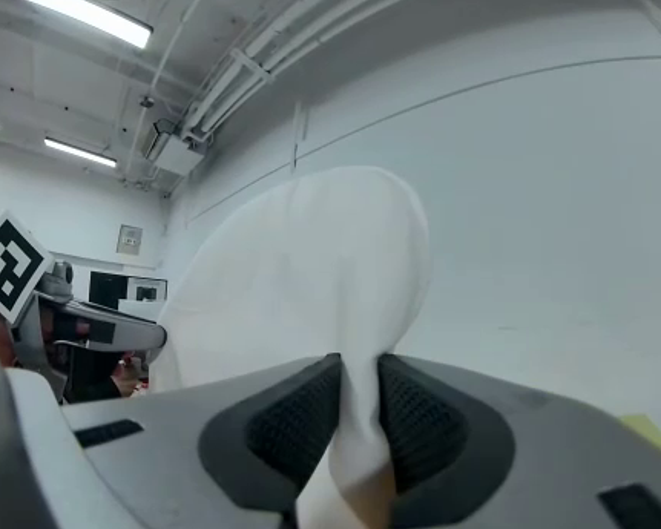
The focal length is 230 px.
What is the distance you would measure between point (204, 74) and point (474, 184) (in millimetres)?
3432

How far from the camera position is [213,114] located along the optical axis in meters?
2.013

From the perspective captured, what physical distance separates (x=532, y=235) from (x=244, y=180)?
8.052 ft

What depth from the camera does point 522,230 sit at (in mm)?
694

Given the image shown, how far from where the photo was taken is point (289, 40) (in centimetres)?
121.5

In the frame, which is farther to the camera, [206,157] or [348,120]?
[206,157]

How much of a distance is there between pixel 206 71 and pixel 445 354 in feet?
12.365

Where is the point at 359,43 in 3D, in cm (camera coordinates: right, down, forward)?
(19.3, -185.2, 145.2)

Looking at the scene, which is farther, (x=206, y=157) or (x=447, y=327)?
(x=206, y=157)

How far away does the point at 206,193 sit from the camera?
3120mm

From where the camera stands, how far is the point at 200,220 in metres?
3.111

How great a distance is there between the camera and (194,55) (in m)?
1.997

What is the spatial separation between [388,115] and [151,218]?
5804 millimetres

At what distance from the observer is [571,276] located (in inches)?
22.15

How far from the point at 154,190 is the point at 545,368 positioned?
6.821m

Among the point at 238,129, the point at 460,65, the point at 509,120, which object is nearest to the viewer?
the point at 509,120

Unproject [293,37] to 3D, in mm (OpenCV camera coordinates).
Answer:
(-305, -1549, 1183)

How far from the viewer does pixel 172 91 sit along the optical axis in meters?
2.320

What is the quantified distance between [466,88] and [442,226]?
0.763m

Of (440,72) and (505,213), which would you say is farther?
(440,72)

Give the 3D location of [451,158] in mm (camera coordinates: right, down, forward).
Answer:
(550, -485, 907)

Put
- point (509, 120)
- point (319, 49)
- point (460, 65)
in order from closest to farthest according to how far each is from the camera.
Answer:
point (509, 120) < point (460, 65) < point (319, 49)

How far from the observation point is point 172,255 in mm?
4047
